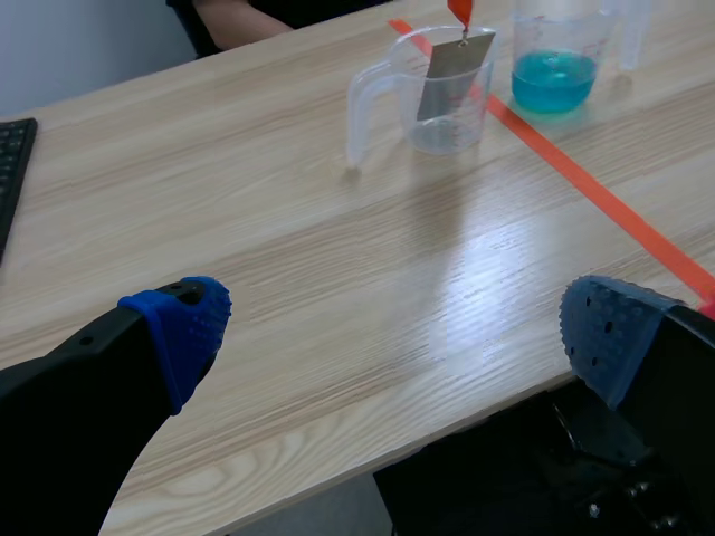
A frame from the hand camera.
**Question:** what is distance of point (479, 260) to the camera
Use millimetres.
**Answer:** About 337 millimetres

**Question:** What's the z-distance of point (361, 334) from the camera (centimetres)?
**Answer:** About 31.1 centimetres

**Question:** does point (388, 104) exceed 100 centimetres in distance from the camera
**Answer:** No

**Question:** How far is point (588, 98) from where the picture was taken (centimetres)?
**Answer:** About 44.5 centimetres

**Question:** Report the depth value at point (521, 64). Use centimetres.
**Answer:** About 42.1 centimetres

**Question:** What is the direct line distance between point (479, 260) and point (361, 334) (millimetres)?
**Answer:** About 108 millimetres

